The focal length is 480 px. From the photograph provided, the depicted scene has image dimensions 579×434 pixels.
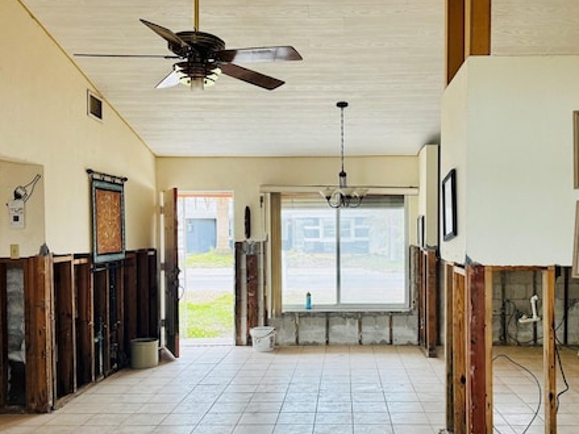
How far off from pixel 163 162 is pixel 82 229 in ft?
8.40

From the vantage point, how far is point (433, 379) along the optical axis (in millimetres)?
5503

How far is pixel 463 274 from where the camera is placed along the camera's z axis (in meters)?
3.25

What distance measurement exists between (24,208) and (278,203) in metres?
3.66

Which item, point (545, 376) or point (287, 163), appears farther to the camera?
point (287, 163)

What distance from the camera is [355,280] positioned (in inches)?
303

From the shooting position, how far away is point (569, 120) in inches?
119

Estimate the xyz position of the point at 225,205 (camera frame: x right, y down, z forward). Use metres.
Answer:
(-1.10, -0.18, 8.64)

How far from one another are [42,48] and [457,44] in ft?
12.7

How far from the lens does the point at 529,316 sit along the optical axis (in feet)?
23.2

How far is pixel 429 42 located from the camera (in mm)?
4713

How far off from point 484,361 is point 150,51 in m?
4.30

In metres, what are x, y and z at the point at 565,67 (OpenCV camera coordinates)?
(1.82, -0.99, 3.06)

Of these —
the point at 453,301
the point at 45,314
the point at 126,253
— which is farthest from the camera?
the point at 126,253

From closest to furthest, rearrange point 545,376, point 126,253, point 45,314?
point 545,376
point 45,314
point 126,253

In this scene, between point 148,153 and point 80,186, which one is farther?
point 148,153

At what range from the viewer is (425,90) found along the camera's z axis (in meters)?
5.57

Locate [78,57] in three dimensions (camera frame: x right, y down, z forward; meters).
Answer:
(-2.17, -1.65, 5.37)

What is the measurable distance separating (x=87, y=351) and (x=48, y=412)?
958mm

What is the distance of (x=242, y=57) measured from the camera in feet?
10.6

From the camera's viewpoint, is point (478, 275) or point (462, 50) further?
point (462, 50)

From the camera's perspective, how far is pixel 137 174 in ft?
23.7

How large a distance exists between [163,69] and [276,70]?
1.24 metres
